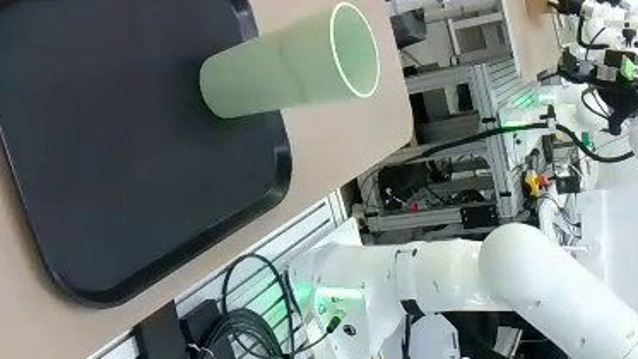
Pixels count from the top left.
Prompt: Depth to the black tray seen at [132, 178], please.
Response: 0.504 meters

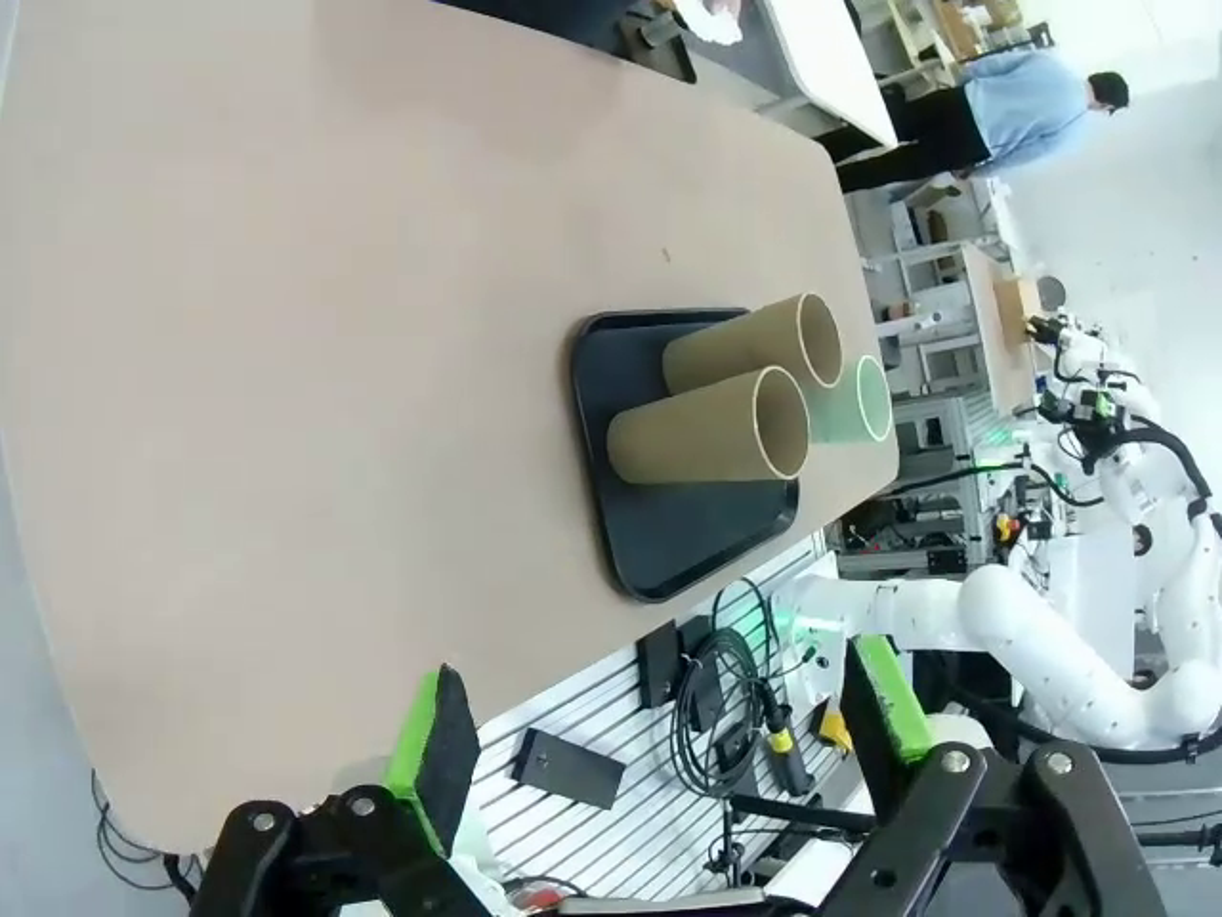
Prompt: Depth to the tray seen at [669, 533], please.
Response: 0.653 meters

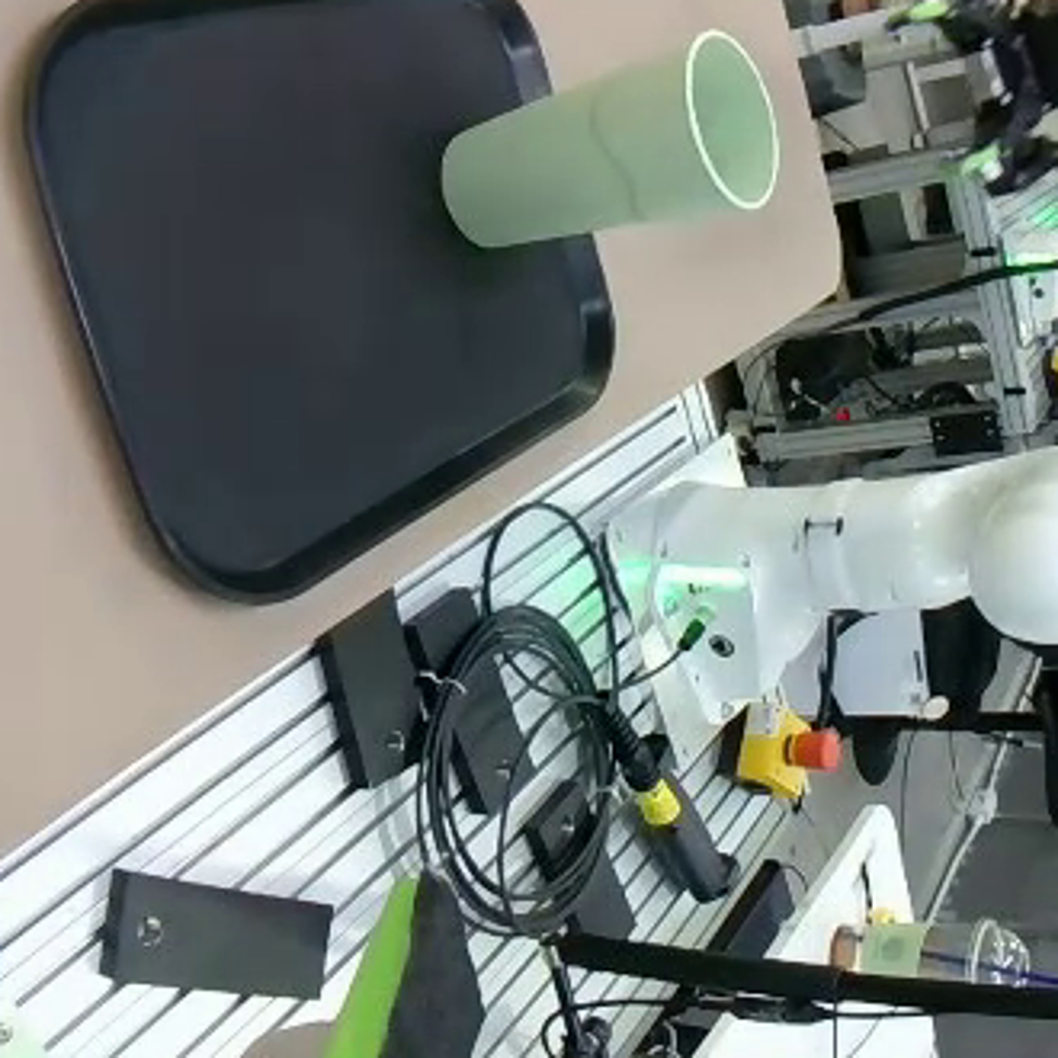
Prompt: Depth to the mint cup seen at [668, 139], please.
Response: 0.505 meters

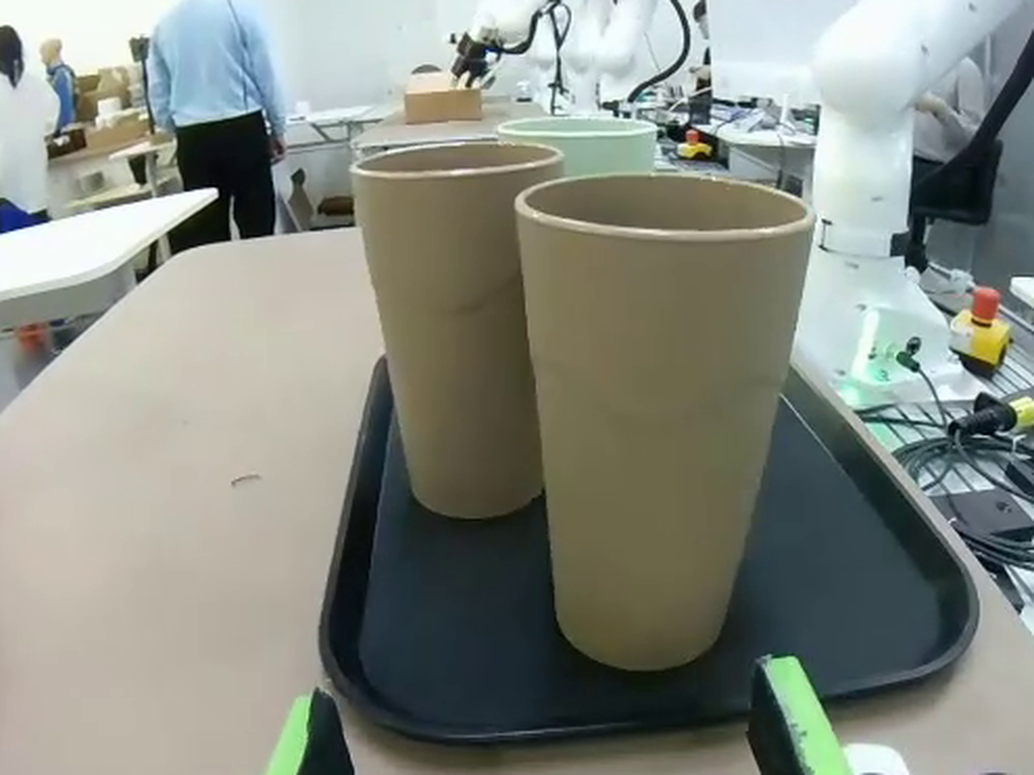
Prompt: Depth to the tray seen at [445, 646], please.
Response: 0.279 meters

